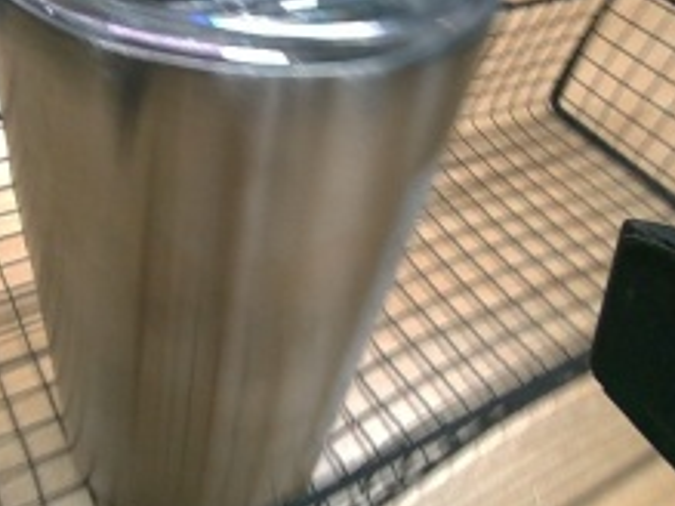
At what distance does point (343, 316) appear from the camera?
13.2 centimetres

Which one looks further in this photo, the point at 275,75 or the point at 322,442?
the point at 322,442

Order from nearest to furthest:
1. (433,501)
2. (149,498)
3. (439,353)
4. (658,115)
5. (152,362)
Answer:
1. (152,362)
2. (149,498)
3. (433,501)
4. (439,353)
5. (658,115)

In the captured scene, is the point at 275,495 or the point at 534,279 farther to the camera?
the point at 534,279

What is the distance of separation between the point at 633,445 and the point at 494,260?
88mm

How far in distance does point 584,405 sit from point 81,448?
18.0 cm

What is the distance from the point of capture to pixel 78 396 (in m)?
0.156

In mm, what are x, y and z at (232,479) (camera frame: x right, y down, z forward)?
(-26, 56, 165)

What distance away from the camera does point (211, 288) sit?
0.111 metres

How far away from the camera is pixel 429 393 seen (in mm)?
251

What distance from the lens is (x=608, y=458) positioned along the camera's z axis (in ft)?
0.821

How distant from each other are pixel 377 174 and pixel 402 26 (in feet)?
0.077

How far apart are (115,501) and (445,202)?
0.201 metres

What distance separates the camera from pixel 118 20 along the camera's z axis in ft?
0.262

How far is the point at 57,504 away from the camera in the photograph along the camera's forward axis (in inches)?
7.62

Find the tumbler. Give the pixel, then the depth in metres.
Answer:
(232, 263), 0.107 metres

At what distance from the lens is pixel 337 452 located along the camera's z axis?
227 millimetres

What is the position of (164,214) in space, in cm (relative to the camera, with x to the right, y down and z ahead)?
(-2.6, -0.6, 9.9)
